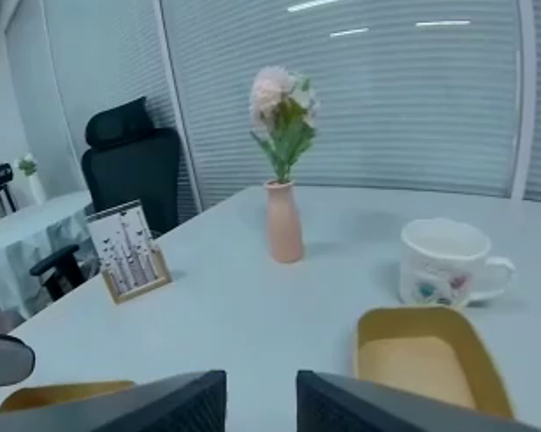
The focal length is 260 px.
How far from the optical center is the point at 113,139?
1.040m

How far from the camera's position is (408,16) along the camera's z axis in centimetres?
54.0

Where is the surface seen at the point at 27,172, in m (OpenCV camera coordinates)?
(-1.613, -0.326, 1.382)

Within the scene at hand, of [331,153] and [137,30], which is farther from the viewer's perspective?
[137,30]

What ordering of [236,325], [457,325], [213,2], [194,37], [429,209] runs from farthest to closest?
[194,37], [213,2], [429,209], [236,325], [457,325]

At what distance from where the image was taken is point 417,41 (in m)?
0.556

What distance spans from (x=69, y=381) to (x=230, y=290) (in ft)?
0.813

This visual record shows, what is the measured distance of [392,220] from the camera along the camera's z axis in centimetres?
53.2

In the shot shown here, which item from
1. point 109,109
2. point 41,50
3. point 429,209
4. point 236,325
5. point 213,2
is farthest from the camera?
point 41,50

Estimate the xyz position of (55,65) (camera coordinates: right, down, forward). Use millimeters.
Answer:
(-1366, -1009, 1313)

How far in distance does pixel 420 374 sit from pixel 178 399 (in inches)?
9.23

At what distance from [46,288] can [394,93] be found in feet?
5.529

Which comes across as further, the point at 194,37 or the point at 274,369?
the point at 194,37

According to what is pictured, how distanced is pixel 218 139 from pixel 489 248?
0.893 meters

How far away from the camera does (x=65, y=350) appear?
0.278 metres

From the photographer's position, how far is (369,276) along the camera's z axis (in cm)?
36.7

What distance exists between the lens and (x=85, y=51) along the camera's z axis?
44.36 inches

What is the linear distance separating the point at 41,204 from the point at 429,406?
2.106 metres

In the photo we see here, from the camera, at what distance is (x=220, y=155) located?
982 millimetres

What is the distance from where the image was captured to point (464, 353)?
7.88 inches

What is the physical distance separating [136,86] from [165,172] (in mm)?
439

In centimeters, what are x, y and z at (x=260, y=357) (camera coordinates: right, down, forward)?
(-1.0, 15.1, 25.9)

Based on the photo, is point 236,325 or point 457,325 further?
point 236,325
